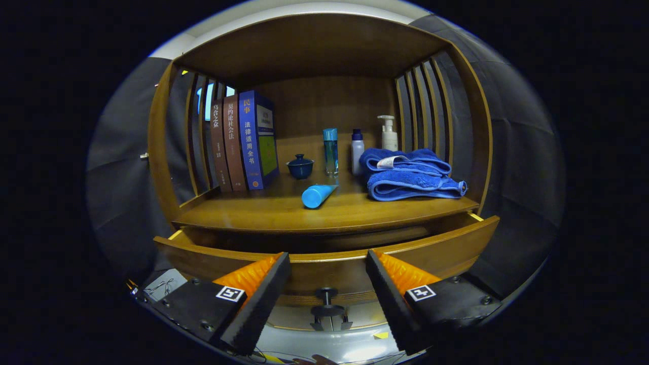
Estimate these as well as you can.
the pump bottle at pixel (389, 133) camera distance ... 0.395 meters.
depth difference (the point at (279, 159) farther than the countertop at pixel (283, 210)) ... 0.260 meters.
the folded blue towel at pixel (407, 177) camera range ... 0.225 meters.
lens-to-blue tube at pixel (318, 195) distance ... 0.234 meters.
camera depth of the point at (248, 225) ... 0.196 meters.
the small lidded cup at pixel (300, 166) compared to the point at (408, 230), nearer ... The point at (408, 230).
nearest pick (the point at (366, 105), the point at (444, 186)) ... The point at (444, 186).
